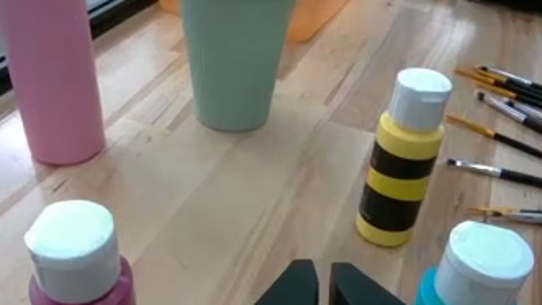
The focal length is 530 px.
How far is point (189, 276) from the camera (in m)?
0.277
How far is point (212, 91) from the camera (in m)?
0.373
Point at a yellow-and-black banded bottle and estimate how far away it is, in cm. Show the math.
Location: (405, 154)
Edge pixels: (383, 244), (425, 69)
Size in pixels = sqrt((425 - 383)^2 + (244 - 69)^2) = 180 px
Real size: about 10.1 cm
Depth = focal length * real size / size in pixels = 530 * 10.1 / 180 = 29.7 cm
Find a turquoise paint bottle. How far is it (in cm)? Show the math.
Location: (465, 289)
Edge pixels: (441, 260), (514, 303)
Size in pixels = sqrt((514 - 441)^2 + (303 - 260)^2) = 85 px
Real size: about 2.8 cm
Depth = focal length * real size / size in pixels = 530 * 2.8 / 85 = 17.5 cm
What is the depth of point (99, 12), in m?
0.526
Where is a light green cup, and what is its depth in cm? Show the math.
Location: (233, 2)
Edge pixels: (185, 40), (284, 40)
Size in pixels = 284 - 185 = 99 px
Real size: about 6.6 cm
Depth = focal length * real size / size in pixels = 530 * 6.6 / 99 = 35.3 cm
